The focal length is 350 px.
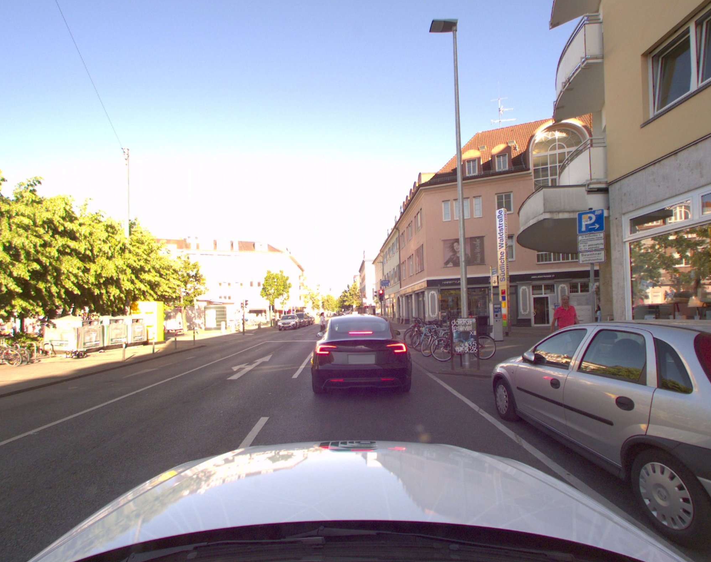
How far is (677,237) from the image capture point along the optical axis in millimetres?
8641

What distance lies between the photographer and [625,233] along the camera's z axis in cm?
854

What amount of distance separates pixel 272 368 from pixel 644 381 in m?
8.31

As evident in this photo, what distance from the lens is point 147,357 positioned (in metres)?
13.5

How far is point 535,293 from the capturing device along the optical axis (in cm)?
2935

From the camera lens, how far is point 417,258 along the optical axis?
31000 millimetres

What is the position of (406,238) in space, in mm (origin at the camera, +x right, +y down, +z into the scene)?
(5134, -4229, 36315)

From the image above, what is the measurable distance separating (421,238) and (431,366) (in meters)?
21.6

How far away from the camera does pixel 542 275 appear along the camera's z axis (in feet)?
82.3

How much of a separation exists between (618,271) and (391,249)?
38.6 m

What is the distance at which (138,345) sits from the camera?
17.7m

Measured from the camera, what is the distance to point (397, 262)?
42634mm

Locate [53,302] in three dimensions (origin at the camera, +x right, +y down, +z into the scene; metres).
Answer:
(-12.78, 0.90, 14.09)

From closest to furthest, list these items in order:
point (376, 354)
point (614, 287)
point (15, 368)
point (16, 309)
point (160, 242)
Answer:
point (376, 354) < point (614, 287) < point (15, 368) < point (16, 309) < point (160, 242)

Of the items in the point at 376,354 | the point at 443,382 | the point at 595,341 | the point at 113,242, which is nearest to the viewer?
the point at 595,341

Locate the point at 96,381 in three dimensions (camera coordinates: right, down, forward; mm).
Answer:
(-6954, 2647, 8811)

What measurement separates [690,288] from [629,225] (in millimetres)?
1813

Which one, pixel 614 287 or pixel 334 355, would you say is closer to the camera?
pixel 334 355

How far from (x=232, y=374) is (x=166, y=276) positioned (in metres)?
16.2

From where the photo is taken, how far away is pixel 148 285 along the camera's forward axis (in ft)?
65.8

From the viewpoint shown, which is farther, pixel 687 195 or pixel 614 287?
pixel 614 287

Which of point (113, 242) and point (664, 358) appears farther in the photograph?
point (113, 242)

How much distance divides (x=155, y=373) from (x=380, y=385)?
282 inches
